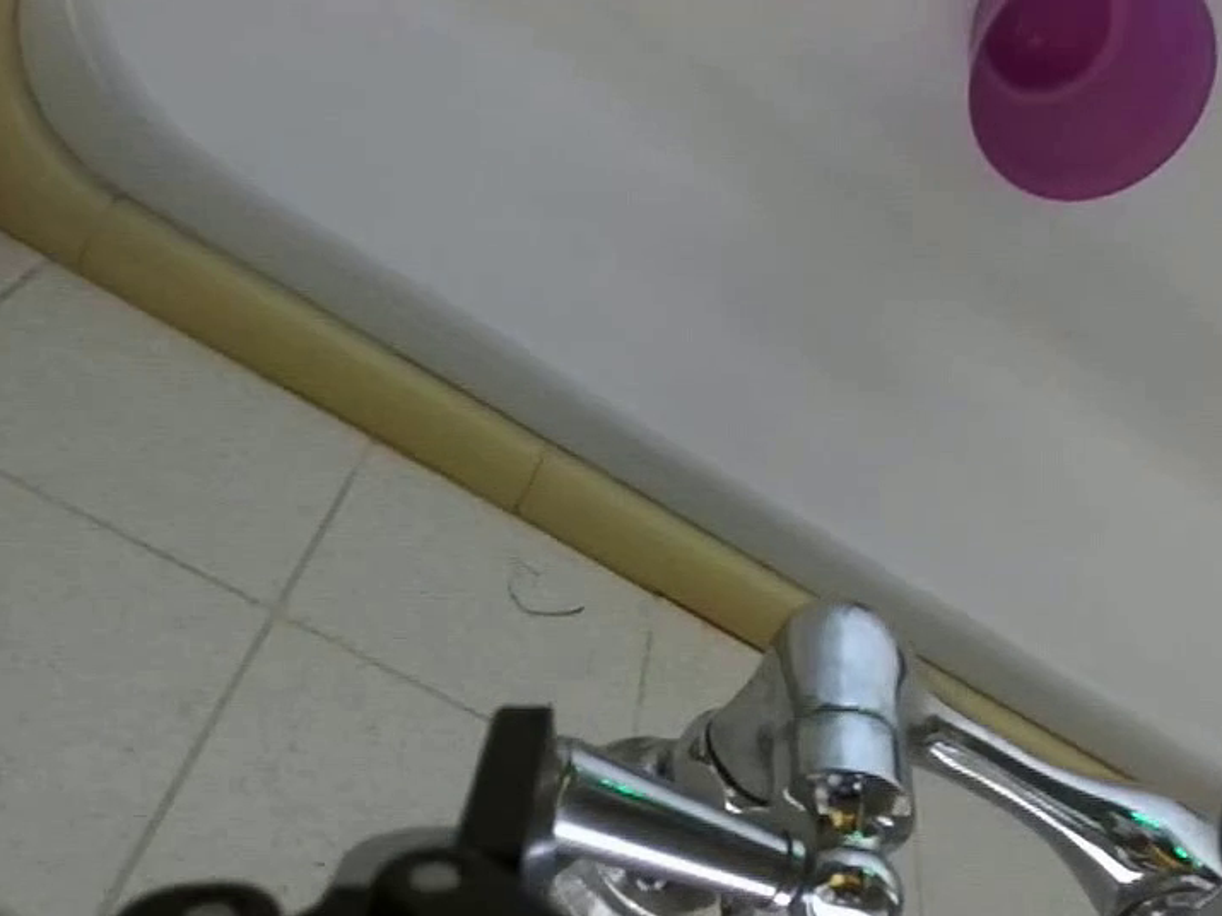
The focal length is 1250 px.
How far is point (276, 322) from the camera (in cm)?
39.7
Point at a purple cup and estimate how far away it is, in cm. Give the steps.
Location: (1091, 82)
Opposite edges: (969, 100), (1207, 100)
Size in the image = 1207 − 969 = 238 px
True size ≈ 7.5 cm
Depth = focal length × true size / size in the image = 1250 × 7.5 / 238 = 39.4 cm
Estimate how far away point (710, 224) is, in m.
0.523
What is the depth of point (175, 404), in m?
0.369
